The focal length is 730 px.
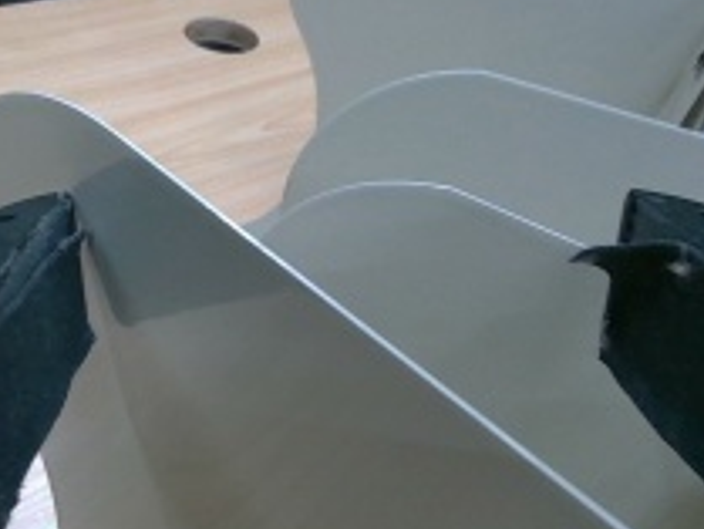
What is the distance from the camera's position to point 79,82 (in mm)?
394

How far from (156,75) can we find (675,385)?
38.1cm

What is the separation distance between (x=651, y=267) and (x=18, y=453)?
0.258ft

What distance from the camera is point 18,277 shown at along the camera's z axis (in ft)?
0.270

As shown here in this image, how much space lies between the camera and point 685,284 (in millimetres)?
88

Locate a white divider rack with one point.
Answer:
[459, 156]

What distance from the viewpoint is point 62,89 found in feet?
1.264

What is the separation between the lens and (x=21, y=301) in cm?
8.1

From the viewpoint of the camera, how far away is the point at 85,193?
0.328 ft

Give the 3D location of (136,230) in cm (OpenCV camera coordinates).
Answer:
(-2.9, -0.5, 9.7)

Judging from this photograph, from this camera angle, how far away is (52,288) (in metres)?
0.091

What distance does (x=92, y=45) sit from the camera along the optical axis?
1.397ft

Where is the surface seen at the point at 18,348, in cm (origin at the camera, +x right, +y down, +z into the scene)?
(-3.8, 1.0, 8.0)
